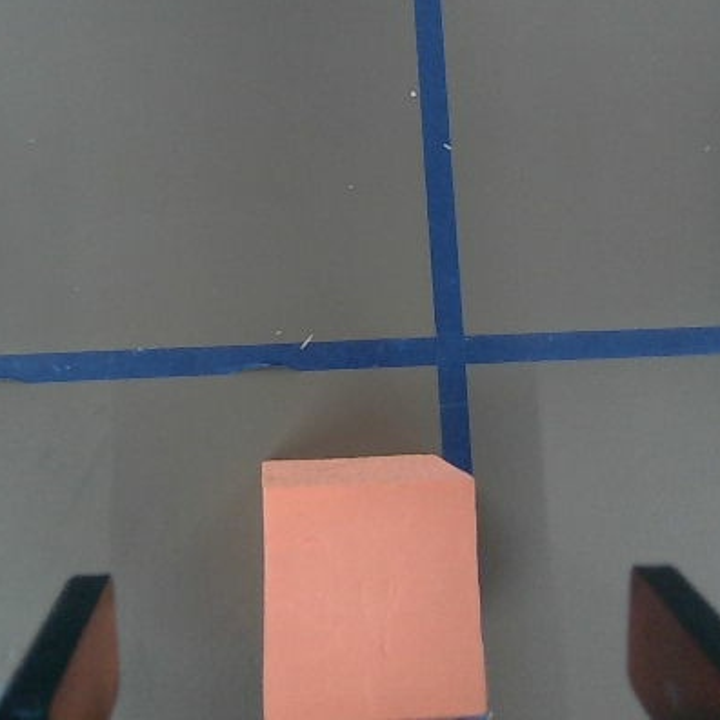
[request] State the lateral offset of the orange block located at [370, 537] with respect to the gripper tips.
[reply] 0.5 centimetres right.
[request] how far till the fingertips are even with the orange block located at [370, 537]
[reply] 6.2 centimetres.
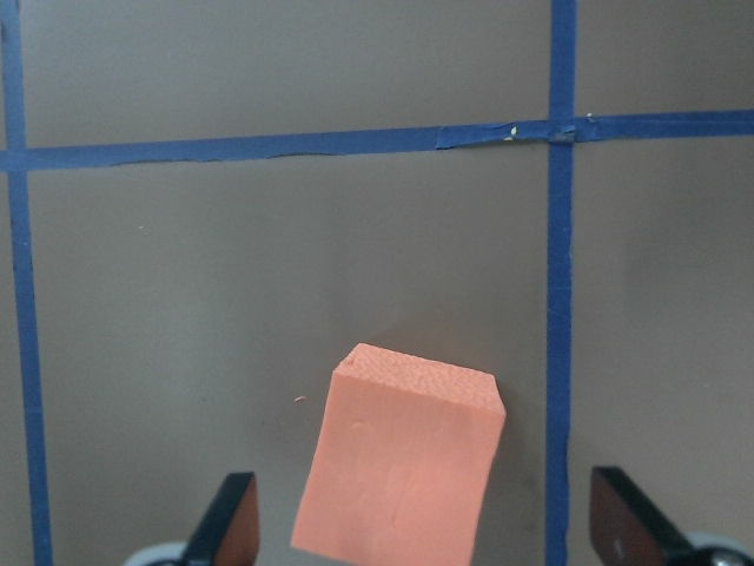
[request] how far till the fingertips are even with the orange block located at [412, 427]
[reply] 1.6 centimetres.
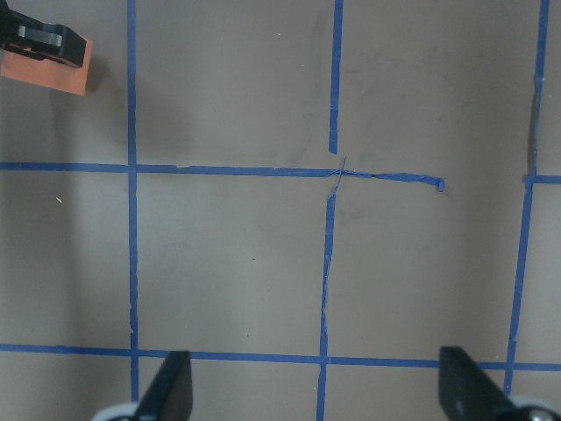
[request] how far till the fingertips are even with the orange block located at [53, 74]
[reply] 28.2 centimetres.
